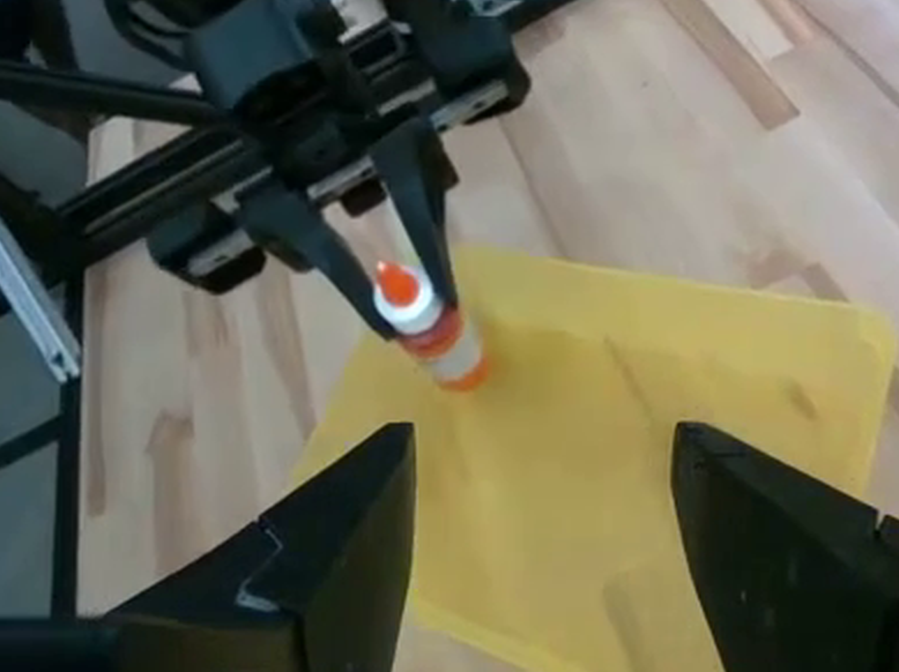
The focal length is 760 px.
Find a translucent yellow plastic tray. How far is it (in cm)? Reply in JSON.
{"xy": [634, 352], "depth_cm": 41.6}
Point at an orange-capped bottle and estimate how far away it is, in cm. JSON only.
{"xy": [437, 338], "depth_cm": 33.6}
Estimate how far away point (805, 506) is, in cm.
8.0
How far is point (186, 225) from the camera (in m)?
0.331
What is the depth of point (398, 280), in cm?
31.7
